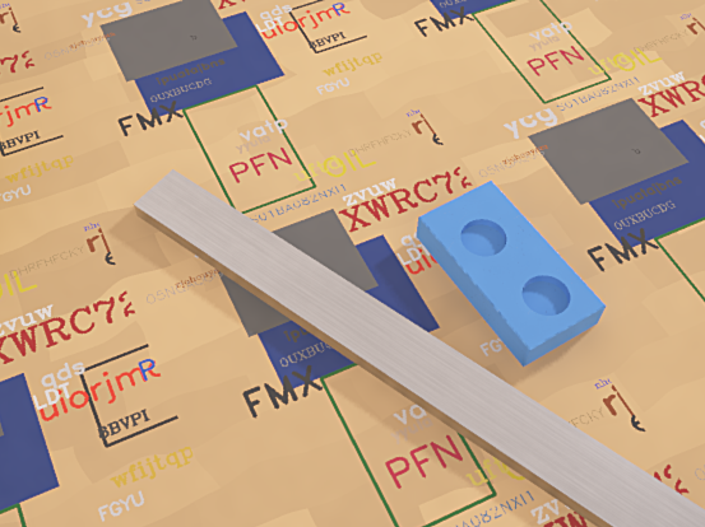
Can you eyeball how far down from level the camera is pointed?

56 deg

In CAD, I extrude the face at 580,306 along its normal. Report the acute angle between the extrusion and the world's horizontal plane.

90 deg

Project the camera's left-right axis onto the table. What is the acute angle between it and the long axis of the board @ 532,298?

58 deg

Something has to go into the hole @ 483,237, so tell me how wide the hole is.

1.8 cm

